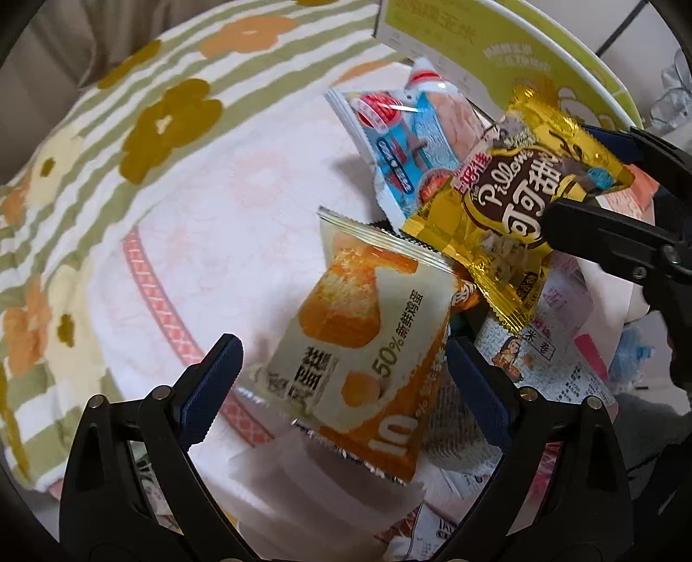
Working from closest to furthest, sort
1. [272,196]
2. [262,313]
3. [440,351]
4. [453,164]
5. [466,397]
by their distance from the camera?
[466,397] < [440,351] < [453,164] < [262,313] < [272,196]

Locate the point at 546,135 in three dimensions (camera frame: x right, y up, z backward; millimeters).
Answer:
(105, 68, -97)

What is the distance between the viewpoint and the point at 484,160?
112 millimetres

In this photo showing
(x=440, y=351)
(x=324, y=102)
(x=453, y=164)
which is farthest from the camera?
(x=324, y=102)

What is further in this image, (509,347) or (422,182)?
(422,182)

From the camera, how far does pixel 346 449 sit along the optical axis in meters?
0.101

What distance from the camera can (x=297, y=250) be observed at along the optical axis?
174 millimetres

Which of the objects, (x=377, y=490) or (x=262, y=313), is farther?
(x=262, y=313)

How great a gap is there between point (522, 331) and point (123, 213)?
0.547 m

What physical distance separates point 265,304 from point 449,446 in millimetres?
137

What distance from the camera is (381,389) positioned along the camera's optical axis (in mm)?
103

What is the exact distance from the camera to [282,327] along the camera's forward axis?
0.160 metres

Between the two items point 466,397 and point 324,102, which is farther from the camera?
point 324,102

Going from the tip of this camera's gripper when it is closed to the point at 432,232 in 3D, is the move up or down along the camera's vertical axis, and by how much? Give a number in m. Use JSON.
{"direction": "up", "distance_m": 0.053}

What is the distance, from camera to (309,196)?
185 mm

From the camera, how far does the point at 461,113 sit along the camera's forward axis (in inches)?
5.15

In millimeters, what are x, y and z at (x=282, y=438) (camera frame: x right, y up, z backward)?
(-39, -105, -134)

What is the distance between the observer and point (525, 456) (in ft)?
0.129

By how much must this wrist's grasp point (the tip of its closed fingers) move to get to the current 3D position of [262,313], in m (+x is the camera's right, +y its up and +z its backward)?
(-0.052, 0.005, -0.031)

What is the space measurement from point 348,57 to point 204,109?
1.157 ft

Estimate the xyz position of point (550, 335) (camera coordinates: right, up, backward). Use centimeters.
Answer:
(11.0, -3.7, -10.9)

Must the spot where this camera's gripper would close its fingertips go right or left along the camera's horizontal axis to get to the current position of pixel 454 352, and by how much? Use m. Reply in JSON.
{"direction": "right", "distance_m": 0.045}

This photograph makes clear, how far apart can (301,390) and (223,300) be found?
0.288ft

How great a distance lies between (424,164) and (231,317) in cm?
15.0

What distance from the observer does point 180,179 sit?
14.48 inches

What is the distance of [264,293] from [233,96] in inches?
20.13

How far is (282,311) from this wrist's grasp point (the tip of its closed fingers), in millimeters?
52
